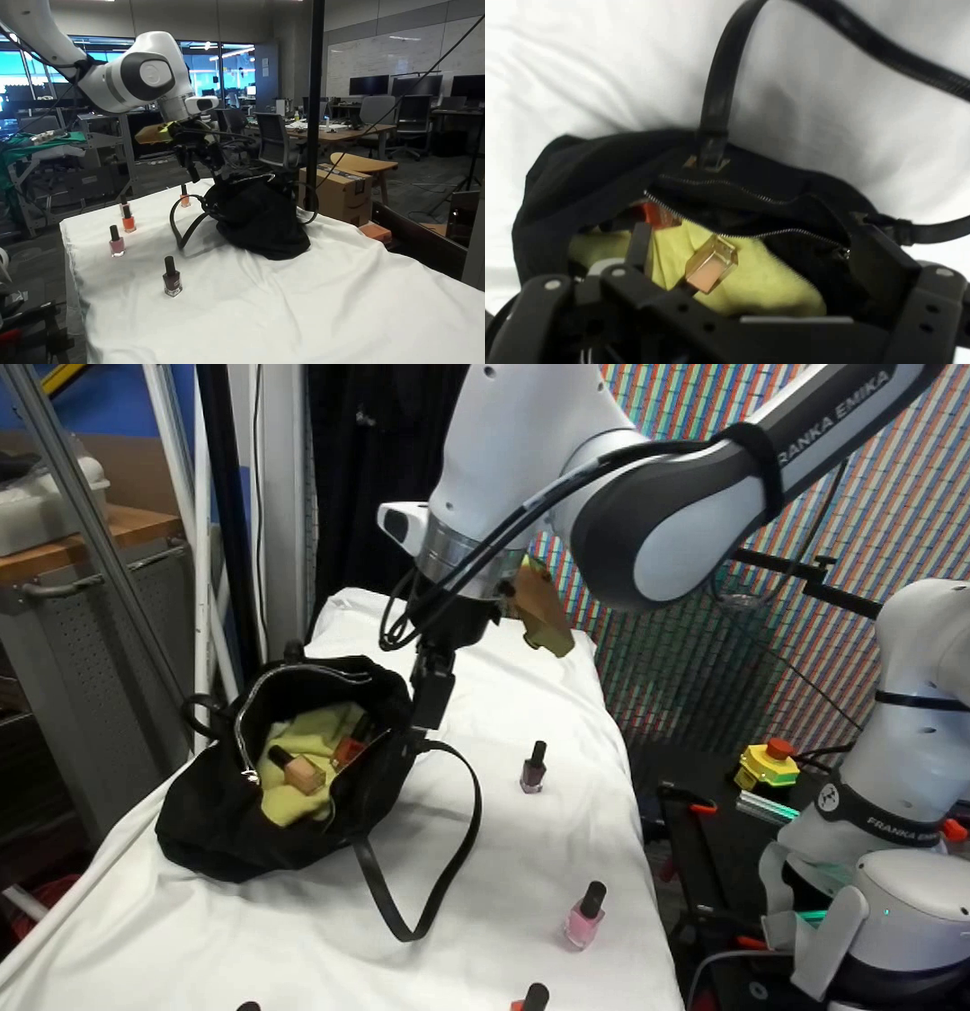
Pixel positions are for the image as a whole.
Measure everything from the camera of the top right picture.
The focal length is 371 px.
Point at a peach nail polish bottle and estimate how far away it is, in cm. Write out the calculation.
Pixel: (709, 268)
Edges: (691, 285), (730, 245)
Apparent size = sqrt((730 - 691)^2 + (285 - 245)^2) = 56 px
True size ≈ 4.9 cm
Depth = focal length * true size / apparent size = 371 * 4.9 / 56 = 32.5 cm
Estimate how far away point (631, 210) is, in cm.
30.9
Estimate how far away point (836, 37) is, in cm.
26.9
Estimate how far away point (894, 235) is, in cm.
24.0
